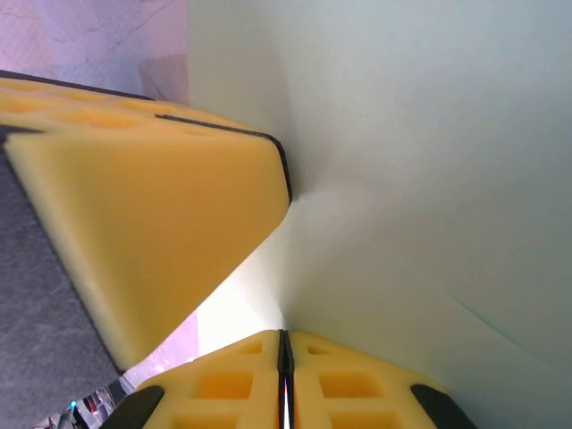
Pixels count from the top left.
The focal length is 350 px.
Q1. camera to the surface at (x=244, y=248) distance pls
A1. It's roughly 6.0 centimetres from the lens.

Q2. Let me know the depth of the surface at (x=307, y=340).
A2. Its depth is about 8.1 centimetres.

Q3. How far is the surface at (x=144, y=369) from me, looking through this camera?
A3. Estimated at 22.1 centimetres.

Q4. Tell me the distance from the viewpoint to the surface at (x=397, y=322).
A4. Approximately 6.6 centimetres.

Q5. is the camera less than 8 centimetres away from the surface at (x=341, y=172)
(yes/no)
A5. yes

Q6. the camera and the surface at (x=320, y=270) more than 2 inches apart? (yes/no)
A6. yes

